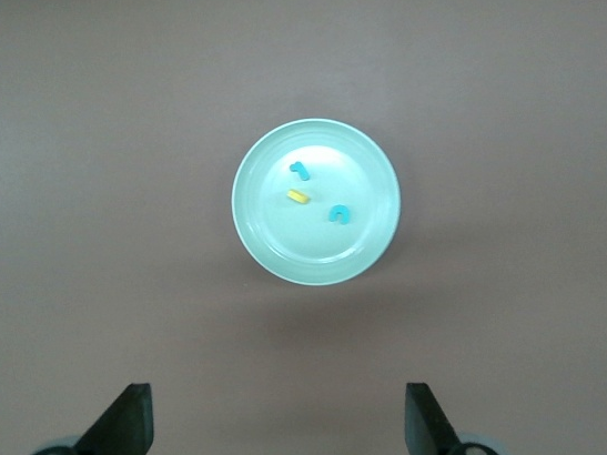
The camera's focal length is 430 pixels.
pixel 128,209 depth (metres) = 0.55
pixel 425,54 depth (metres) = 0.50
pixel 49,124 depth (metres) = 0.54
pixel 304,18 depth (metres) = 0.50
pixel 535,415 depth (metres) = 0.55
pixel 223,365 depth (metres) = 0.57
